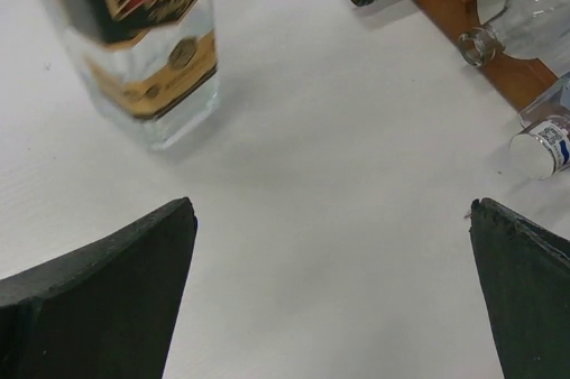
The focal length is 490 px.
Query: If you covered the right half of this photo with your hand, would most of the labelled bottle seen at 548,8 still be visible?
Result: no
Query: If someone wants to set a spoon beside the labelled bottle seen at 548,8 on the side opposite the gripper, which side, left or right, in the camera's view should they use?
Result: right
